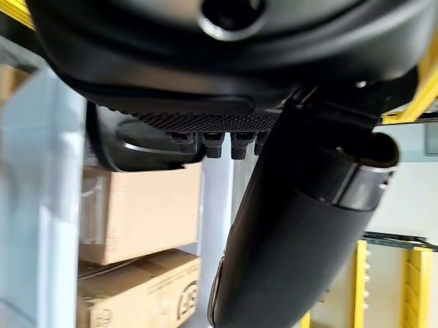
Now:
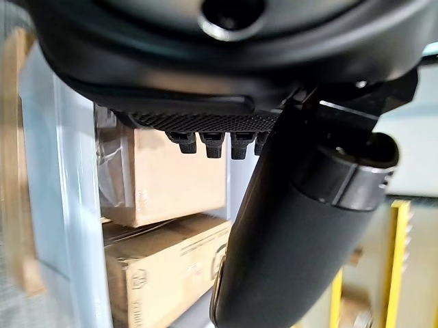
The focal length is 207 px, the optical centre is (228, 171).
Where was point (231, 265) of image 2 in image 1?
on the gripper
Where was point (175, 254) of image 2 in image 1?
[142, 293]
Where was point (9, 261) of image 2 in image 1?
out of view
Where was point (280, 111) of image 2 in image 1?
on the gripper
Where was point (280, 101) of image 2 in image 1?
on the gripper
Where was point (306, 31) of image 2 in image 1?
on the gripper
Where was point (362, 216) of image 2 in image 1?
on the gripper
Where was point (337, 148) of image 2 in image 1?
on the gripper
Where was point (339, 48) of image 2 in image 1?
on the gripper
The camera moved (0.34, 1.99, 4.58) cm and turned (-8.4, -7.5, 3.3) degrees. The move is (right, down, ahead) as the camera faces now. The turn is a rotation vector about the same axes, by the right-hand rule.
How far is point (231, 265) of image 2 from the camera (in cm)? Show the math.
Match in image 1: it moves with the camera, so can't triangulate
Depth ≈ 7.8 cm
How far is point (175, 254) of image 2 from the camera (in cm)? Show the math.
Match in image 1: (142, 293)
Lens distortion: small
Corrected for the turn = (142, 293) rotated by (8.4, 7.5, -3.3) degrees = (183, 255)
Parallax in x = 183 - 175 = 8 px, too small to triangulate
Depth ≈ 37.4 cm
